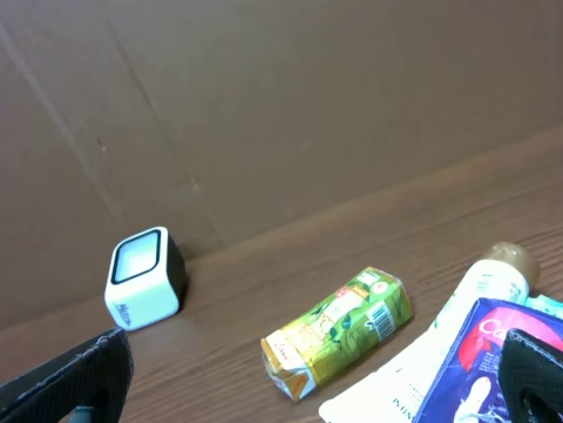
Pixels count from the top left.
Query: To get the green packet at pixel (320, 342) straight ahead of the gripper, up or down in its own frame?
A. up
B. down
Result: B
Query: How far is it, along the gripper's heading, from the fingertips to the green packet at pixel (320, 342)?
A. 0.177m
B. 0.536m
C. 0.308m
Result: A
